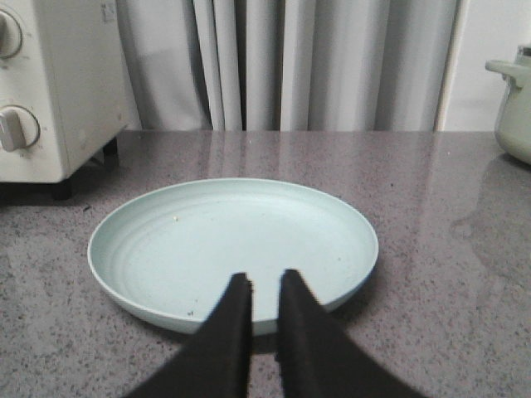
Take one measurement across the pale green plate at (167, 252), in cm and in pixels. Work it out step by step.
Real span ≈ 18.5 cm
Edge pixels: (88, 252), (375, 259)
Span in the image = √((375 − 88)² + (259 − 252)²) = 287 px
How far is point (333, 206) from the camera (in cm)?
34.7
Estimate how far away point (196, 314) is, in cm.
24.5
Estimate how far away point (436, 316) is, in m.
0.255
